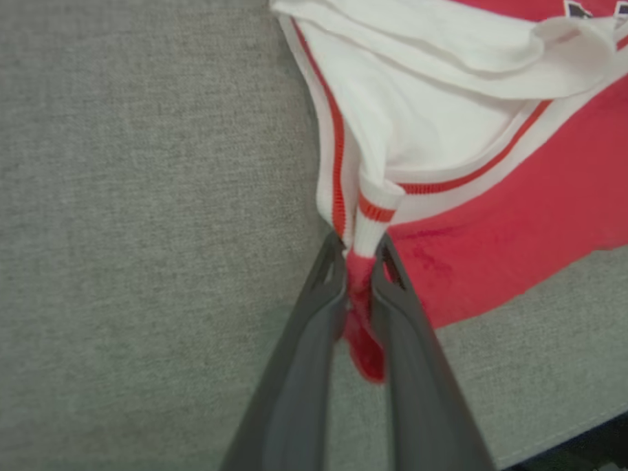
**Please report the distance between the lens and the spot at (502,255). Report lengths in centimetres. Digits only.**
12.4

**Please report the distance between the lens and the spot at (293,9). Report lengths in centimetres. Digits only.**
11.6

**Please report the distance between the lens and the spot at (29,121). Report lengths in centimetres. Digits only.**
11.4

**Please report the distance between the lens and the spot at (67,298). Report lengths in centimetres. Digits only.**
11.0

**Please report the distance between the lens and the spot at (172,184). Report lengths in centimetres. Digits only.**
11.6

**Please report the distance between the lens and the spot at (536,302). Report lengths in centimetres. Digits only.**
12.8

